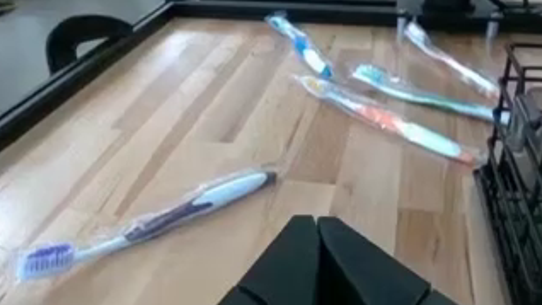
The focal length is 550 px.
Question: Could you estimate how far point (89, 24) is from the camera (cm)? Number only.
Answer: 63.7

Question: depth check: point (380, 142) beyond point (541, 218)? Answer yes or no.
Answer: Yes

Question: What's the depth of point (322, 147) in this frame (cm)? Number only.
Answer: 45.2

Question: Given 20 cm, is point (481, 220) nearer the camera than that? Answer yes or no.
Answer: No

